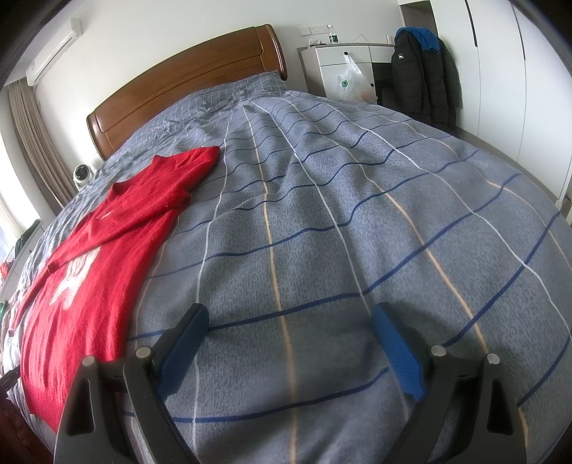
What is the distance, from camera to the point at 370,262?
0.111 metres

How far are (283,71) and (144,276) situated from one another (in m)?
1.717

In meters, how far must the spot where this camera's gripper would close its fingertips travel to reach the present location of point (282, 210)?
0.067

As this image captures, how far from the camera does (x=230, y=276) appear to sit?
12.3 centimetres

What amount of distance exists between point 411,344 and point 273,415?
60 millimetres

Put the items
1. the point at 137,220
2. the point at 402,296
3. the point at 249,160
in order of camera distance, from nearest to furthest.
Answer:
the point at 402,296 < the point at 137,220 < the point at 249,160

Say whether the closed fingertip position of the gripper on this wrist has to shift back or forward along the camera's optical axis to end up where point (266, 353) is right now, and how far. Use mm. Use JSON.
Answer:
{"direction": "back", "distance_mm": 43}

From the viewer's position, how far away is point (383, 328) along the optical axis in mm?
81

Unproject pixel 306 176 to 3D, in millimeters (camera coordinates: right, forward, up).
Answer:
(15, 182, 58)

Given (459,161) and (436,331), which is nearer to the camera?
(436,331)

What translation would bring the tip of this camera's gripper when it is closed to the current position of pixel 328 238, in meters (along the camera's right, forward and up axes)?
(0.022, 0.001, 0.040)

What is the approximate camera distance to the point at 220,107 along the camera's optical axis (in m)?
0.950

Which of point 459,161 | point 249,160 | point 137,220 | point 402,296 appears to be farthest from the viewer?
point 249,160

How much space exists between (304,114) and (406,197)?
23.8 cm

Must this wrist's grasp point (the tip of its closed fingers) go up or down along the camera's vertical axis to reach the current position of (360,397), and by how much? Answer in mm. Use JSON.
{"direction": "down", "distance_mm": 24}

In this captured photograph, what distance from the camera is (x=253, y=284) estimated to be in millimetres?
116

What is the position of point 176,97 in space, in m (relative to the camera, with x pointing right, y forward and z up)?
(-0.830, 1.192, 1.075)

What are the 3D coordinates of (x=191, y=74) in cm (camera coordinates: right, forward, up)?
(-70.6, 112.0, 123.6)

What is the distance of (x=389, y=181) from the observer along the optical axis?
0.471ft

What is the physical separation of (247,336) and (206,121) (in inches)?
31.66

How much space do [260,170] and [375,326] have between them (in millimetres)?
197

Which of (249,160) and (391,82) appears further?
(391,82)

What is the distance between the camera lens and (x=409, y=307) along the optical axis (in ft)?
0.282

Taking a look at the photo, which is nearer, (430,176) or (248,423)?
(248,423)

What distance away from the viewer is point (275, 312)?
10.1cm

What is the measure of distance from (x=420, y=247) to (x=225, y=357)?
0.109 meters

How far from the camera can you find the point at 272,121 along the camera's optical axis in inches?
12.93
